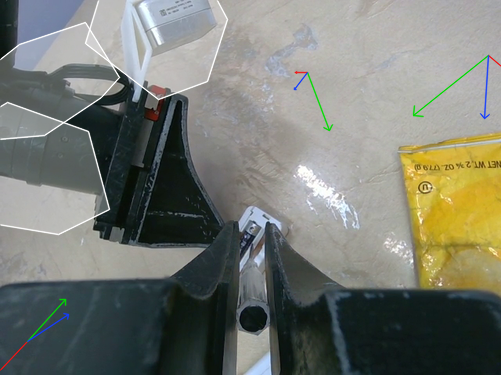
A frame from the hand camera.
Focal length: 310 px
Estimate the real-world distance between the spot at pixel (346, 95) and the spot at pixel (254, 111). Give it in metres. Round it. 0.09 m
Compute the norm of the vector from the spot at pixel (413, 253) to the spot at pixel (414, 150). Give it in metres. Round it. 0.07 m
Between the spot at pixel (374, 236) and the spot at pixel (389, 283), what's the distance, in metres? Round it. 0.03 m
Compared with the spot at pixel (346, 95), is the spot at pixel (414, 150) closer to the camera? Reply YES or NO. YES
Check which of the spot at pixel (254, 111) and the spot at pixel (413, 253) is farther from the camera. the spot at pixel (254, 111)
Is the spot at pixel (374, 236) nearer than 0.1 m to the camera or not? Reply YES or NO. NO
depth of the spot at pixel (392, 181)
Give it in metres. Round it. 0.24 m
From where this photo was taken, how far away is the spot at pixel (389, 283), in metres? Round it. 0.22 m
